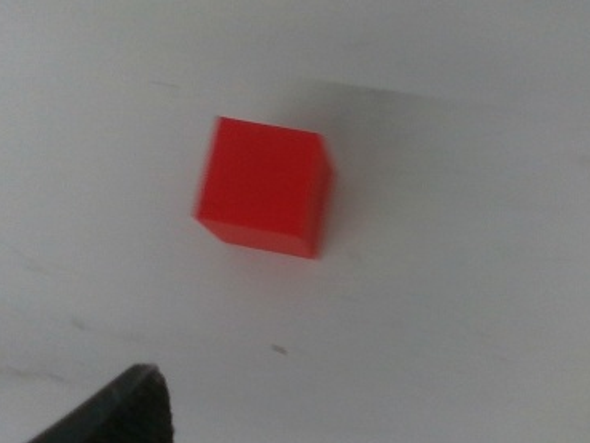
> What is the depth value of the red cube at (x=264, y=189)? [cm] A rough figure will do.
33cm
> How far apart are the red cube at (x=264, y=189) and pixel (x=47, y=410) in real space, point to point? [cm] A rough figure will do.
15cm
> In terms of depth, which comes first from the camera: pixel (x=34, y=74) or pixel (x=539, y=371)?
pixel (x=539, y=371)
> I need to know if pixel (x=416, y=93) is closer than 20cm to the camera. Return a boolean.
false
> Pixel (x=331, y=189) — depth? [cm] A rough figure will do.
37cm
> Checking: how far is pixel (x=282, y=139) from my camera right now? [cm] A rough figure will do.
33cm
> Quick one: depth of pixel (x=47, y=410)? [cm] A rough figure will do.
36cm
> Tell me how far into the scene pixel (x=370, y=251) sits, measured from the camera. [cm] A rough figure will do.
36cm
